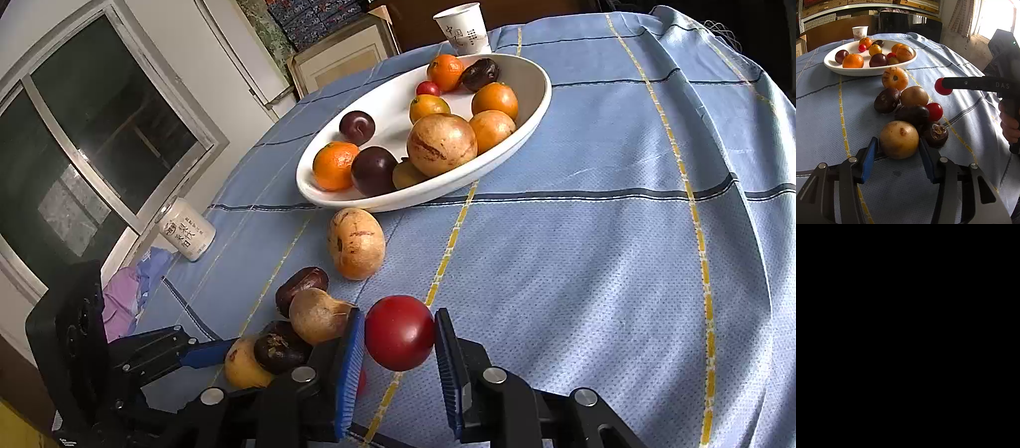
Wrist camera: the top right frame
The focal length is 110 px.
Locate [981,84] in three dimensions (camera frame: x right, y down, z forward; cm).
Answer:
(9.2, -3.4, 10.6)

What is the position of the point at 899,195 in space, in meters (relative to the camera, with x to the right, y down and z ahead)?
(-0.007, 0.092, 0.091)

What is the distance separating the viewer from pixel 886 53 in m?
0.30

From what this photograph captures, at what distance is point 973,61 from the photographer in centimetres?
116.6

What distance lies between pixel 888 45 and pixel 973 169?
402mm

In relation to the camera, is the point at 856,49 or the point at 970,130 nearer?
the point at 970,130

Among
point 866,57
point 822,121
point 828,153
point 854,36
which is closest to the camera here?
point 828,153

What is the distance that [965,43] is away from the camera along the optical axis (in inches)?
44.00

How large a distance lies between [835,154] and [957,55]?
55.6 centimetres

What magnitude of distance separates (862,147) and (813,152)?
0.07 metres

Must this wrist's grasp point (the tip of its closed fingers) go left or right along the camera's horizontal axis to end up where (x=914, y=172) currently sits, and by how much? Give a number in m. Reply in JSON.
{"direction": "right", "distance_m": 0.022}

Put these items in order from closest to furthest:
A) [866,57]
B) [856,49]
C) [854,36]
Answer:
[866,57], [856,49], [854,36]

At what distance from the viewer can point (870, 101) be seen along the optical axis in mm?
168

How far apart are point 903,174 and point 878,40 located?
395mm

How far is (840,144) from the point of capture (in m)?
0.11

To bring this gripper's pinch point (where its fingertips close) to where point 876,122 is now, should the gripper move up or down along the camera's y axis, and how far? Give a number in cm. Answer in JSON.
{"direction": "up", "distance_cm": 2.1}

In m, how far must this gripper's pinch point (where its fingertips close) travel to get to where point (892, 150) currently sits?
0.03

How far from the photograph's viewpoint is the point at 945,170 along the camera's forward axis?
0.07m

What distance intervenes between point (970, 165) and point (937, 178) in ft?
0.10

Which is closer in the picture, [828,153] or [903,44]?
[828,153]

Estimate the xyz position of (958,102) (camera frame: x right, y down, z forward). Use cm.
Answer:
(10.9, -2.0, 21.1)

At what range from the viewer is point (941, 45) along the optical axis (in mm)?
482

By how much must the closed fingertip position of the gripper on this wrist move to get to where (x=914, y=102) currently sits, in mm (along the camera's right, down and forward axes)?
(20, -50, 12)

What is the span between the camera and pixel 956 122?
0.573ft

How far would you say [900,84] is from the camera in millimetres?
176

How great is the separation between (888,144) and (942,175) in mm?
60

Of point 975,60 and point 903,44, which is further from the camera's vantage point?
point 975,60
